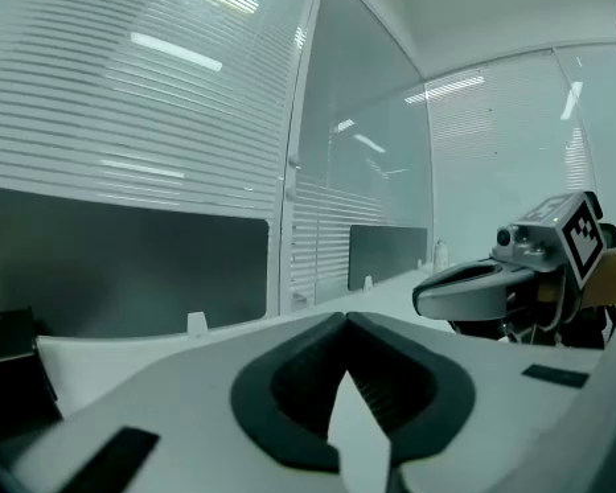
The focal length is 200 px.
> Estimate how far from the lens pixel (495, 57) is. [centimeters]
Around 66.0 centimeters
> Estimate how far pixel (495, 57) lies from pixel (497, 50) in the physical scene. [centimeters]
Around 8.0 centimeters
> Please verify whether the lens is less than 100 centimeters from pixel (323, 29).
Yes
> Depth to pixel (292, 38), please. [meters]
Around 0.454 meters
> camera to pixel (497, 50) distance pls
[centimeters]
Around 62.2 centimeters
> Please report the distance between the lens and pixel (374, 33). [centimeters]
Around 71.7 centimeters
